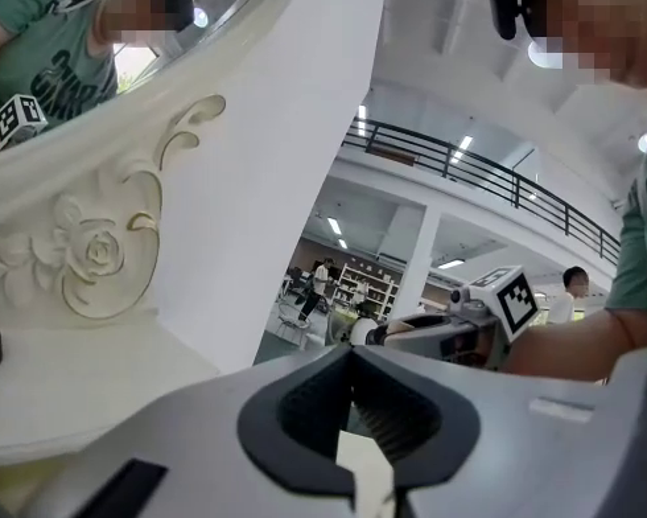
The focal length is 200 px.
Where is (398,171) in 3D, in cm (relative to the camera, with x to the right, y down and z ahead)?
(102.9, -122.9, 250.6)

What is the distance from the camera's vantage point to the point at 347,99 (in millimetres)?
661

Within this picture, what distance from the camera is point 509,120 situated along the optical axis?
2434 millimetres

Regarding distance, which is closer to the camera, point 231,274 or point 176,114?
point 176,114

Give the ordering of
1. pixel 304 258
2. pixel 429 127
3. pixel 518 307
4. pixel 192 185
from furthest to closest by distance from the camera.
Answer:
pixel 304 258, pixel 429 127, pixel 192 185, pixel 518 307

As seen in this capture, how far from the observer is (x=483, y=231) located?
7.611ft

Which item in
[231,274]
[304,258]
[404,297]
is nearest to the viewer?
[231,274]

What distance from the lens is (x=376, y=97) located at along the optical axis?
358.3 cm

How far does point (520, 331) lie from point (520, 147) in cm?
528.1

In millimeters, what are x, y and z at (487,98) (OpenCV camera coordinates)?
(3115, -3105, 2403)

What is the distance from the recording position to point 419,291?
2286mm

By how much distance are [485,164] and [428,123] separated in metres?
1.84

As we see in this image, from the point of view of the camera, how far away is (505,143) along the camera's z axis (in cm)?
286.4

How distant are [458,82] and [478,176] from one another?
6.667 feet

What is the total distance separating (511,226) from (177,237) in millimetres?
3512

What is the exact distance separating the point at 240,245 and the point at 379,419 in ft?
1.36

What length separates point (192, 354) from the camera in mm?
248

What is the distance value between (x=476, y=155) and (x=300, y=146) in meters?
3.58

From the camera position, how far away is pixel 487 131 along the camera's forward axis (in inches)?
114.17

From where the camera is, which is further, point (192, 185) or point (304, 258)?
point (304, 258)

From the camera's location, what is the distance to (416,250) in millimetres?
2365

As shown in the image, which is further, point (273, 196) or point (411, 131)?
point (411, 131)

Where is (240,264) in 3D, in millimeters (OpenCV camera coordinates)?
(-191, 15, 451)
